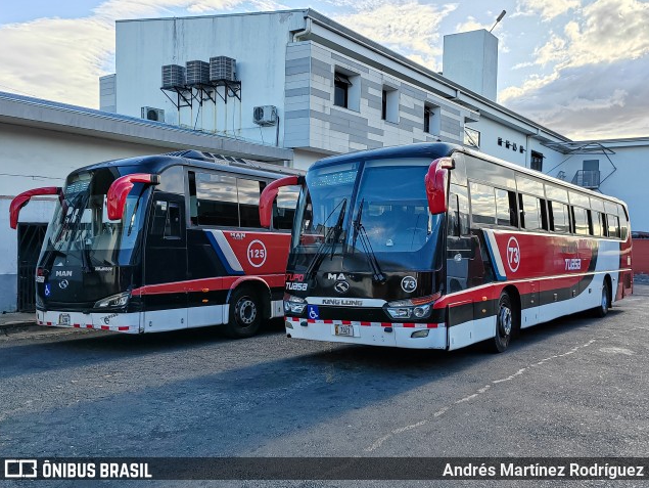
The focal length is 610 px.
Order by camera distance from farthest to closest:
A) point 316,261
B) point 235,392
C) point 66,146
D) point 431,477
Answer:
point 66,146, point 316,261, point 235,392, point 431,477

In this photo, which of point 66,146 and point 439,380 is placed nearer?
point 439,380

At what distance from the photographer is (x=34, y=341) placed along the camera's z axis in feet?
36.0

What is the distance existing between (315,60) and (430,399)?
15962 millimetres

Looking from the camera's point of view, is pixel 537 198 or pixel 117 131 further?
pixel 117 131

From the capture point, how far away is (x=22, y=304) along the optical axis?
44.2 feet

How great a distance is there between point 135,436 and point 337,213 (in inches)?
165

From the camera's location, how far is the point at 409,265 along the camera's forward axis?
26.1 ft

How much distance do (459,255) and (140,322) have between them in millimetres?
4964

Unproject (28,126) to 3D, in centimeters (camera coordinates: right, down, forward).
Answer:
(-693, -275, 1431)

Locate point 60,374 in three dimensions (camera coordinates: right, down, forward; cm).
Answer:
(-349, 173, 811)

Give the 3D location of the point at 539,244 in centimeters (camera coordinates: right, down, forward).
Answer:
(407, 0, 1161)

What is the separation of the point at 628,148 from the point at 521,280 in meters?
39.0

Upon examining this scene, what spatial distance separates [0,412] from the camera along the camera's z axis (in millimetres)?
6282

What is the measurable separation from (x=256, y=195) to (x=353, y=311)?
4734mm

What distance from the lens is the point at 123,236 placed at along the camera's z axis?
9.58 metres

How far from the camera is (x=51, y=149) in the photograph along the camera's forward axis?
1495cm

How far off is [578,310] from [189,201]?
30.1 ft

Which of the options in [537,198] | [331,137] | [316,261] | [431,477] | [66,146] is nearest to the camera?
[431,477]

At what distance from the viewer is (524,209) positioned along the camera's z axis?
11230 millimetres

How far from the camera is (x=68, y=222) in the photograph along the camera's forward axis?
1023 centimetres

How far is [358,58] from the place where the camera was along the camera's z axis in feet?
76.5

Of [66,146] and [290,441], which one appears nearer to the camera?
[290,441]
